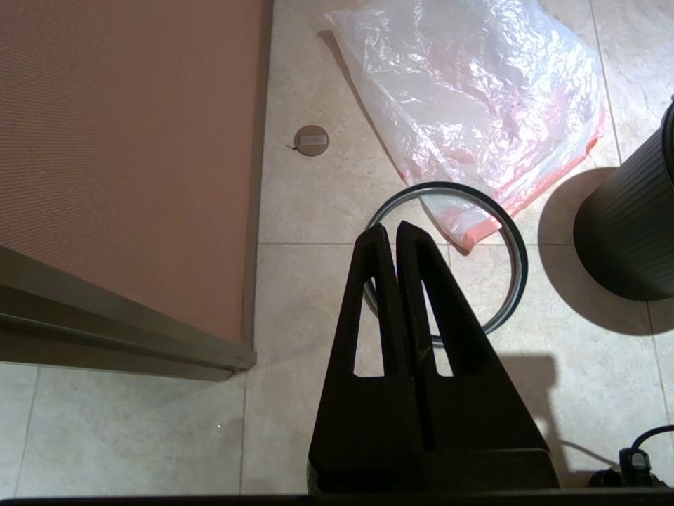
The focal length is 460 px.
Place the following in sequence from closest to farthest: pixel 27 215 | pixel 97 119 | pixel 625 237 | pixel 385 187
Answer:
1. pixel 27 215
2. pixel 97 119
3. pixel 625 237
4. pixel 385 187

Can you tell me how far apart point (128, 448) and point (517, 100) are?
2.704ft

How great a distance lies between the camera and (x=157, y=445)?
657mm

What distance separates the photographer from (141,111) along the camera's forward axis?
1.040ft

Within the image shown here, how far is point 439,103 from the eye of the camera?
77.4cm

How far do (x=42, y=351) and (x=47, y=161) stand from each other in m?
0.114

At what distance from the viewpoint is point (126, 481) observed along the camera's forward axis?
64.4cm

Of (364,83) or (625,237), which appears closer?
(625,237)

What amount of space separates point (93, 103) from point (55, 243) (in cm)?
8.6

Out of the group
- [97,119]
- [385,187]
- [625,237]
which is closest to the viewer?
[97,119]

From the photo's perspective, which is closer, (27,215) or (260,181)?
(27,215)

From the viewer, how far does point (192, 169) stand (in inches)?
16.75

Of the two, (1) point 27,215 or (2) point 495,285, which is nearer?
(1) point 27,215

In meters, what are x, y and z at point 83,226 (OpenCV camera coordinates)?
(-0.134, -0.014, 0.245)

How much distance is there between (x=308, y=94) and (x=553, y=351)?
1.916 feet

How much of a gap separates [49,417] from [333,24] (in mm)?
782

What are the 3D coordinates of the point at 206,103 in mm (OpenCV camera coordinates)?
(-135, -154, 477)

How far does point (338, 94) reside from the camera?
80.0 centimetres

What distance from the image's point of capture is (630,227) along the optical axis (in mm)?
571

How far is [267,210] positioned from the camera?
2.475 ft

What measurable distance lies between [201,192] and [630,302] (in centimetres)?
65.8

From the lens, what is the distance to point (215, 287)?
0.506 meters

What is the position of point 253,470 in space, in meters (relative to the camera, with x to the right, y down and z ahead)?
(-0.119, 0.308, 0.645)
